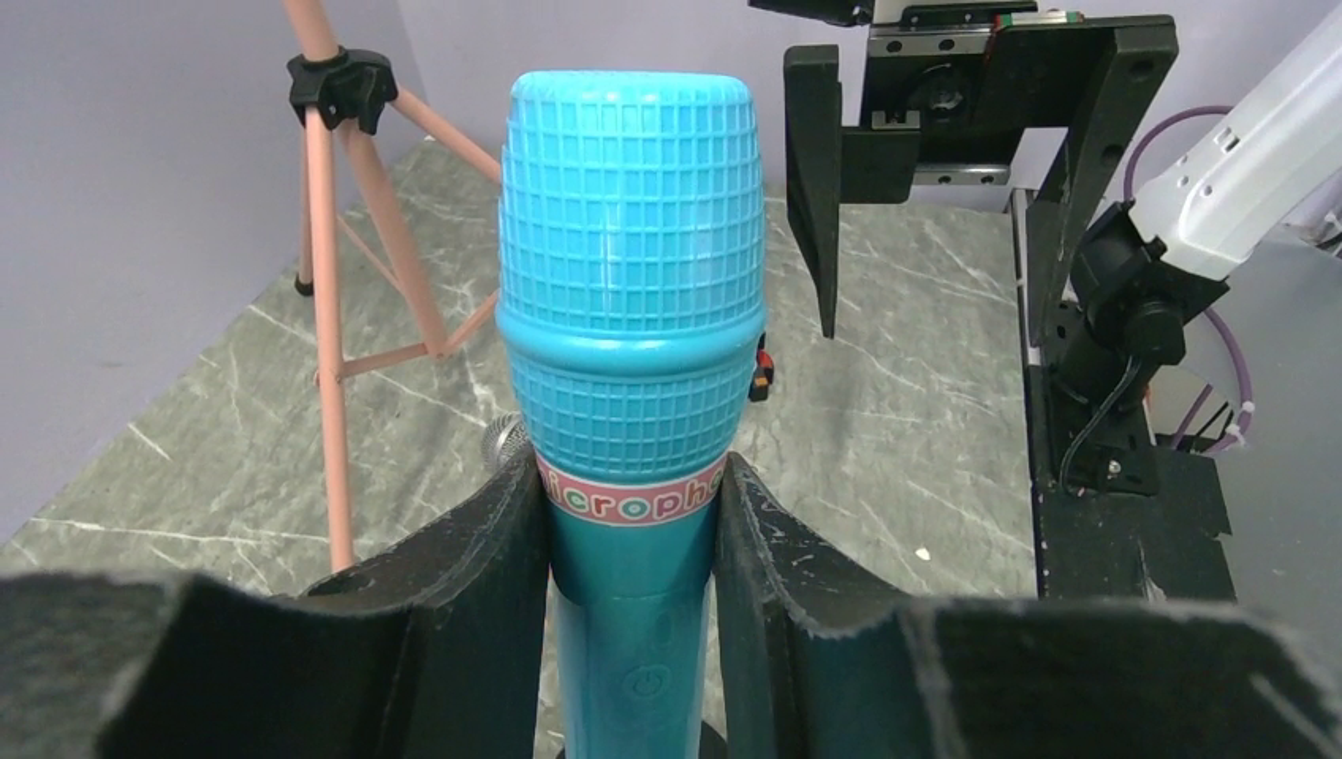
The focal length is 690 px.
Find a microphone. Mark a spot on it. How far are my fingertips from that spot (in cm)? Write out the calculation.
Where the fingertips would meet: at (641, 464), depth ≈ 14.9 cm
Microphone: at (630, 198), depth ≈ 9.2 cm
Forward = object depth - fingertip depth = 9.2 - 14.9 = -5.7 cm
Right of the fingertips ≈ 0.1 cm
Down from the fingertips ≈ -4.2 cm
Straight-line distance = √(forward² + right² + down²) = √((-5.7)² + 0.1² + (-4.2)²) = 7.1 cm
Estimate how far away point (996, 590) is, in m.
0.44
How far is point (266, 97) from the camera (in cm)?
63.6
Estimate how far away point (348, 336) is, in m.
0.62
